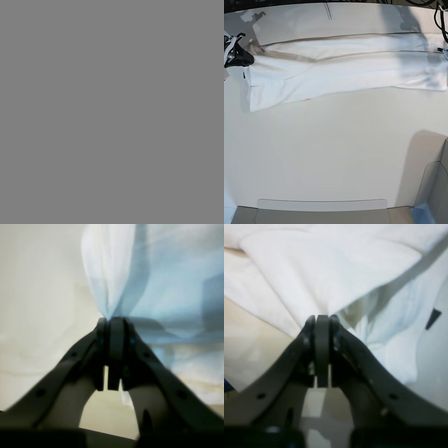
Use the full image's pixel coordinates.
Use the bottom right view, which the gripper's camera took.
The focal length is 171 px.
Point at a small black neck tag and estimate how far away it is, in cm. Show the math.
Pixel: (433, 317)
Opposite edges: (427, 329), (438, 310)
Apparent span = sqrt((438 - 427)^2 + (329 - 310)^2) = 22 px
Physical span: about 2.2 cm
Depth = focal length * physical span / apparent span = 171 * 2.2 / 22 = 17.1 cm
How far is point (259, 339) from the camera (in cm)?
23.5
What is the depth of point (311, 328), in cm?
9.9
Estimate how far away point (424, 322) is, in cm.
16.5
